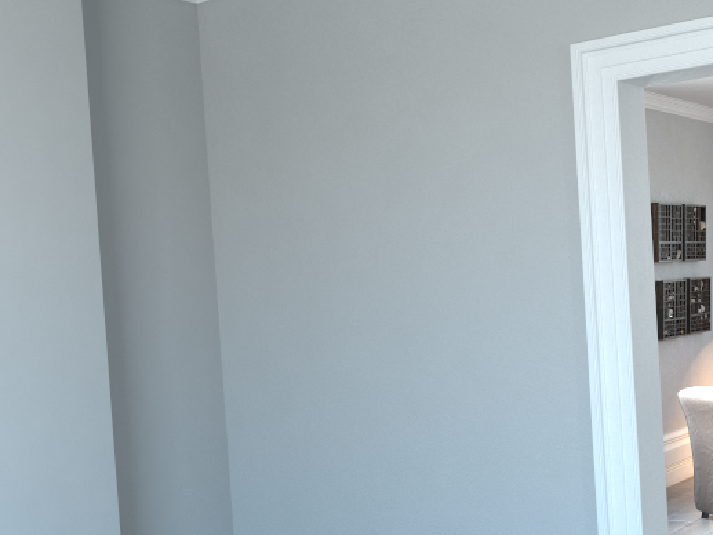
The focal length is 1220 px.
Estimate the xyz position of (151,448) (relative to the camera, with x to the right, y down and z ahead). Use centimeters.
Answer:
(-76, 67, 443)

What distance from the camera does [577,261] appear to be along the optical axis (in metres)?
4.00

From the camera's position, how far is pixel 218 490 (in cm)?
473

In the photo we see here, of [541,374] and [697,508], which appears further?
[697,508]

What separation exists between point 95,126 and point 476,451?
5.75 feet

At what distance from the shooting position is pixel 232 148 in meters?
4.76

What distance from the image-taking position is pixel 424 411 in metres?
4.31

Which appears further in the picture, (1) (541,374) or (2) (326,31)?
(2) (326,31)

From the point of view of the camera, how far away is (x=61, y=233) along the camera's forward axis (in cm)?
376

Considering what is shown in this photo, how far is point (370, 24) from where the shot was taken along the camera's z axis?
4.41m

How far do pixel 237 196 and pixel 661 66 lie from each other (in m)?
1.67

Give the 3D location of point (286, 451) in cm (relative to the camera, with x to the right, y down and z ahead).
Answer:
(-27, 70, 464)

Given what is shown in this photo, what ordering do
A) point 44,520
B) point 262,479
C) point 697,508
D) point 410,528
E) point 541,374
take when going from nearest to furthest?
point 44,520
point 541,374
point 410,528
point 262,479
point 697,508

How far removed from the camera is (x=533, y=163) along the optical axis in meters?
4.08

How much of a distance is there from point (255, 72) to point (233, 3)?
0.95ft

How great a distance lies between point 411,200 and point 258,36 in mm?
921

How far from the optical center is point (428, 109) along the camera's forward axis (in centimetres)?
429

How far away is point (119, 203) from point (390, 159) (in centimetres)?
98

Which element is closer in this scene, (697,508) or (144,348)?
(144,348)

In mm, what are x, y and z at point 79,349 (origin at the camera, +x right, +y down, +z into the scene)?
(-873, 256, 3788)

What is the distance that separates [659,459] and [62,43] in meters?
2.33

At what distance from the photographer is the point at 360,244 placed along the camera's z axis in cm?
445

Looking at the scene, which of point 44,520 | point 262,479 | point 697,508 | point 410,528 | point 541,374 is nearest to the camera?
point 44,520
